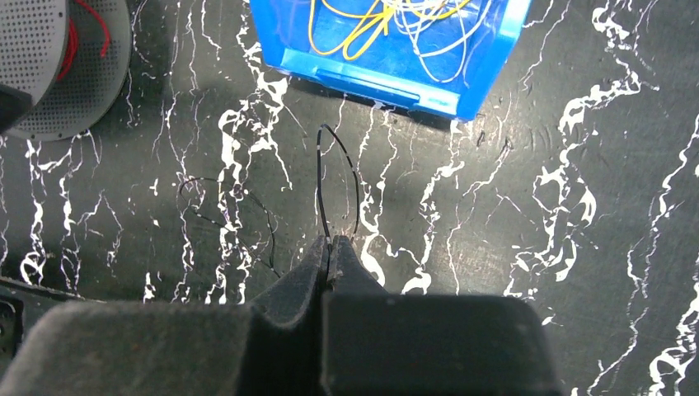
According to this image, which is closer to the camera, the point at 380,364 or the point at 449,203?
the point at 380,364

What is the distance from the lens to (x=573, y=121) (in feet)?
0.927

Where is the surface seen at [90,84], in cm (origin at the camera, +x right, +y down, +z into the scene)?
(-24.4, -11.0, 33.2)

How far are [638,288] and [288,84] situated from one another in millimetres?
339

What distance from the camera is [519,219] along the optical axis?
29.8 centimetres

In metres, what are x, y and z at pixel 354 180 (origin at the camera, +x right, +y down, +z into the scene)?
(0.003, -0.019, 0.312)

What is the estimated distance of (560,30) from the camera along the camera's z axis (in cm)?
27.5

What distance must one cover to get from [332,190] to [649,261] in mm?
267

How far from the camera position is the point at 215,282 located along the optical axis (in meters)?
0.343

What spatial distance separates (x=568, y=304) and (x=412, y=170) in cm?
17.4

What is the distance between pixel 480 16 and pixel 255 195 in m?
0.235

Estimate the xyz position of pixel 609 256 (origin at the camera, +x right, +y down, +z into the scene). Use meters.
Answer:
(0.214, 0.045, 0.292)

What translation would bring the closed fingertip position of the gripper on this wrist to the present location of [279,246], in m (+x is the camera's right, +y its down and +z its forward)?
(-0.058, 0.023, 0.180)

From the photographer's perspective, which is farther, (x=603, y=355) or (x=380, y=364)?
(x=603, y=355)

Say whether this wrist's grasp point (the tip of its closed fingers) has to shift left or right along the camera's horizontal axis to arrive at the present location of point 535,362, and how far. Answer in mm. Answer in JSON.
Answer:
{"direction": "right", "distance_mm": 24}

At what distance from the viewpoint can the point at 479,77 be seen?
207mm

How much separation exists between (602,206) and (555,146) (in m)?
0.062

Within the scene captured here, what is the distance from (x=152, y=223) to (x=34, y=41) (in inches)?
6.59

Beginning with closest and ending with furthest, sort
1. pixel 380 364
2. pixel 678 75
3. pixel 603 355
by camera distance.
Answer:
pixel 380 364 → pixel 678 75 → pixel 603 355

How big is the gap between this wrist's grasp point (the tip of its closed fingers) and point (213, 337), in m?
0.118

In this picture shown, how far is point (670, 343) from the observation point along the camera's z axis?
0.294 metres

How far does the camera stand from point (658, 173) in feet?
0.915

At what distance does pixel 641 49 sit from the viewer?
0.270 metres

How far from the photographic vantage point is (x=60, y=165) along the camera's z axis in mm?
350

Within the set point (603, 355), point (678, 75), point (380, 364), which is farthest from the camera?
point (603, 355)

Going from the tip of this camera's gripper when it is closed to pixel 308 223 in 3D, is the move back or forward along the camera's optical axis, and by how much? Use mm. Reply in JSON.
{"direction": "forward", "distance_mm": 174}

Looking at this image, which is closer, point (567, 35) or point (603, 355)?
point (567, 35)
